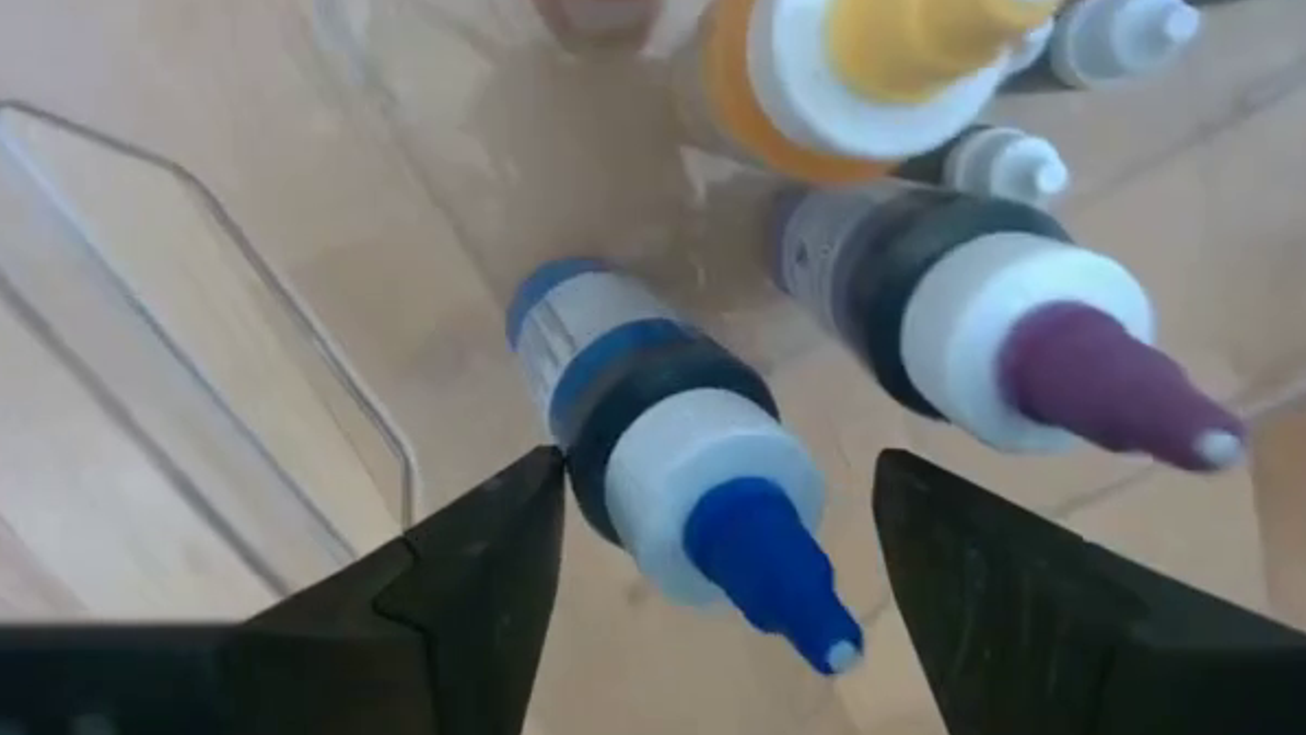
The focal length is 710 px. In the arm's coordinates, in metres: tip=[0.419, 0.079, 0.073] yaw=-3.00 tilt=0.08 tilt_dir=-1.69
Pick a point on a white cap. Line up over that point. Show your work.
White cap: pixel (1127, 27)
Going straight down, the gripper lands at: (732, 496)
Error right in the image ≈ 0.077 m
Error up in the image ≈ 0.074 m
Image right, in the arm's axes = (cos(yaw), sin(yaw)) = (cos(-3.00), sin(-3.00)) = (-0.990, -0.141)
Image up, in the arm's axes = (-sin(yaw), cos(yaw)) = (0.141, -0.990)
Move = error right * image right + error up * image up = 0.077 * (-0.990, -0.141) + 0.074 * (0.141, -0.990) = (-0.066, -0.084) m
Goal = tip + move = (0.419, 0.079) + (-0.066, -0.084) = (0.353, -0.005) m
Length of the move = sqrt((-0.066)^2 + (-0.084)^2) = 0.107 m
Lined up before the move (within 0.02 m)? 0.107 >= 0.02, so no
